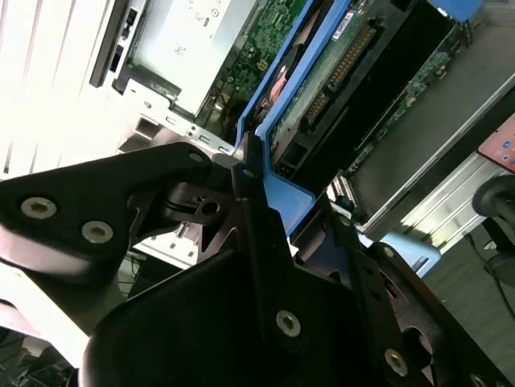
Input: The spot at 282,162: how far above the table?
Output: 13.9 in.
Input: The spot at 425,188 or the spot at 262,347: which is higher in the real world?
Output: The spot at 262,347.
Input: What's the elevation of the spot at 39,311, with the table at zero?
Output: 17.1 in.
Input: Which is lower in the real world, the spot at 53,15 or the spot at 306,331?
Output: The spot at 53,15.
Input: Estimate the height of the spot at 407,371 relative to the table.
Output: 17.1 in.
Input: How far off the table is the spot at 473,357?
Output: 16.7 in.
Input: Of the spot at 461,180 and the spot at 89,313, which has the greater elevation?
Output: The spot at 89,313.
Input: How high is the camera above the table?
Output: 18.7 in.
